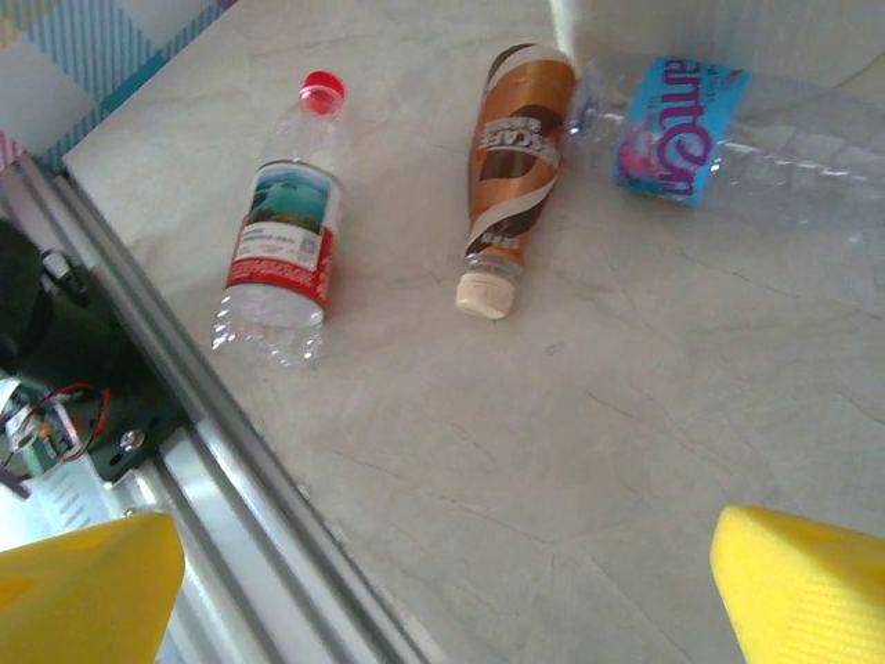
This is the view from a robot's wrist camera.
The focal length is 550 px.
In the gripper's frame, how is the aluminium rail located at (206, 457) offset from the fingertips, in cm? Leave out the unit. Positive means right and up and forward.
-15.2, -15.5, 21.2

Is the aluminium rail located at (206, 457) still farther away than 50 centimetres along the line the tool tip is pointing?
No.

